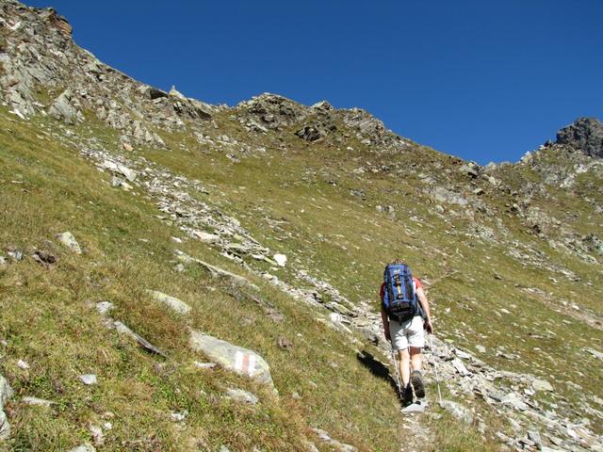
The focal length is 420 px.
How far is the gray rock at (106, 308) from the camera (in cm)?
798.4
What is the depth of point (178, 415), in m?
6.023
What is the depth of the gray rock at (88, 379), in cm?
591.4
